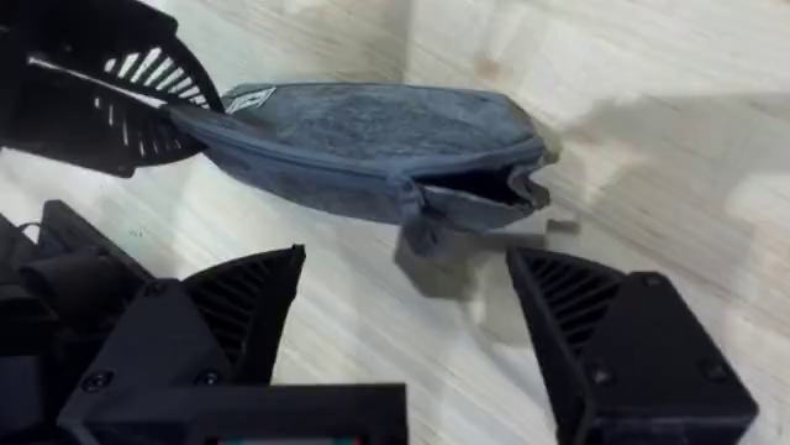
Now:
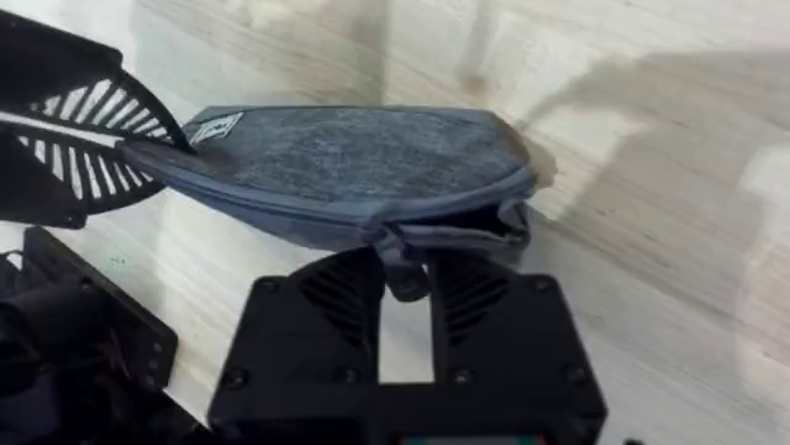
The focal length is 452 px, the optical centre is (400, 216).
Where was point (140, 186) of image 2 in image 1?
[179, 147]
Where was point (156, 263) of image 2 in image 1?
[174, 237]
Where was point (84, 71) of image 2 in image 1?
[142, 37]
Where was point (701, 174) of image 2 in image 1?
[693, 153]
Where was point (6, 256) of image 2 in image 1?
[24, 228]
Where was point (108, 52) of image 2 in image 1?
[166, 20]
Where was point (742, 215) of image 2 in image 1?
[728, 191]
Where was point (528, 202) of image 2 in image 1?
[534, 177]
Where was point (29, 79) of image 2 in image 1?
[93, 37]
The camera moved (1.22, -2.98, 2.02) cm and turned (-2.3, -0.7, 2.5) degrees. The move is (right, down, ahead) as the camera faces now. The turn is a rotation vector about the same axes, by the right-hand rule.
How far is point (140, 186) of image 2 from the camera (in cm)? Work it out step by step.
In image 1: (179, 147)
Lens distortion: small
Corrected for the turn = (179, 147) rotated by (2.3, 0.7, -2.5) degrees = (181, 138)
Parallax in y = 138 - 186 = -48 px
Pixels from centre = 138 - 216 = -78 px
Depth = (focal length · move down - pixels from centre · move ahead) / parallax = (452 · (-2.98) - (-78) · 2.02) / (-48) = (-1346.96 - (-157.56)) / (-48) = -1189.4 / (-48) = 24.8 cm
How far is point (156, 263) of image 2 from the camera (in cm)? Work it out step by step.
In image 1: (174, 237)
Lens distortion: small
Corrected for the turn = (174, 237) rotated by (2.3, 0.7, -2.5) degrees = (182, 228)
Parallax in y = 228 - 263 = -35 px
Pixels from centre = 228 - 216 = 12 px
Depth = (focal length · move down - pixels from centre · move ahead) / parallax = (452 · (-2.98) - 12 · 2.02) / (-35) = (-1346.96 - 24.24) / (-35) = -1371.2 / (-35) = 39.2 cm
